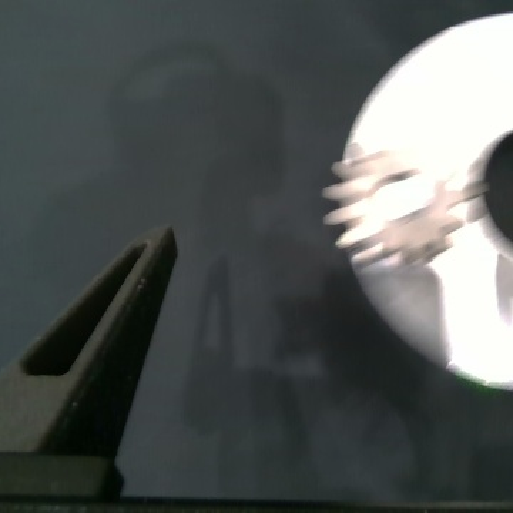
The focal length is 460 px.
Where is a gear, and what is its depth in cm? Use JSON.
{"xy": [396, 214], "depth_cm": 15.7}
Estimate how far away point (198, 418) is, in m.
0.170
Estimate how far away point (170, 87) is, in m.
0.183
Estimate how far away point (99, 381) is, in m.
0.078
